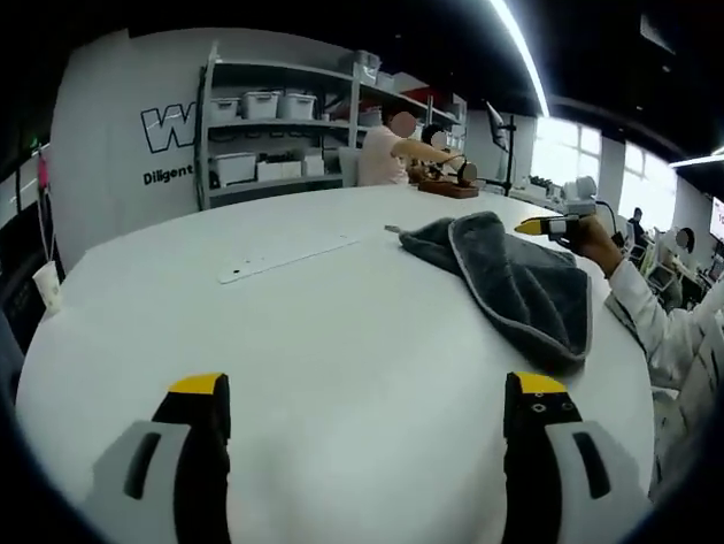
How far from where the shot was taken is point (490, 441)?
126 mm

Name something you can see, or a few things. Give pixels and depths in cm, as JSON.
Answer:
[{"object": "pale strip", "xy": [286, 255], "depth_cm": 39.5}]

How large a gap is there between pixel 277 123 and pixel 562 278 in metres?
2.17

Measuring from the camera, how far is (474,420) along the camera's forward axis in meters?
0.14

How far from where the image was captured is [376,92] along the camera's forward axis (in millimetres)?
2391

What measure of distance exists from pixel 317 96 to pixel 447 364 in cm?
319.9

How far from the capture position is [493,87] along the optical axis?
3437mm

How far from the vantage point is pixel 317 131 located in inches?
102.92

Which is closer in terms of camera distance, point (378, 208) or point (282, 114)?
point (378, 208)

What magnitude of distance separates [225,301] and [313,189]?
2756 millimetres

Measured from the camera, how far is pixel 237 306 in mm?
264

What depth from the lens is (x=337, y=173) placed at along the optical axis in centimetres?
275.6

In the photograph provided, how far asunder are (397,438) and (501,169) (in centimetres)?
221.8

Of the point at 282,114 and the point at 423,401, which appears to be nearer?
the point at 423,401

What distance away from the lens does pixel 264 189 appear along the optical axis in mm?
2358

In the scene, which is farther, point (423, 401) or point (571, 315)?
point (571, 315)

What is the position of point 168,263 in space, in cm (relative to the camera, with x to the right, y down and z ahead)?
(-36.9, -1.4, 35.3)

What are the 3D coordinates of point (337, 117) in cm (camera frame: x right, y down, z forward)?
(-30.6, -186.2, 250.4)
